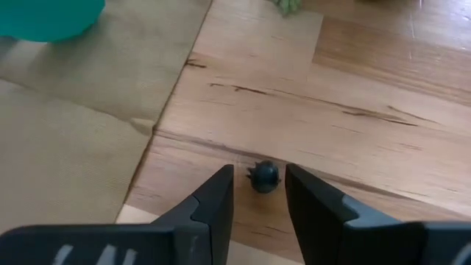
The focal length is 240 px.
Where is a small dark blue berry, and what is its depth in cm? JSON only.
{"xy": [263, 176], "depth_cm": 11.4}
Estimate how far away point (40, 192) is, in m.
0.121
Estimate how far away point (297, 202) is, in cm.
8.8
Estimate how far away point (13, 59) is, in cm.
13.8
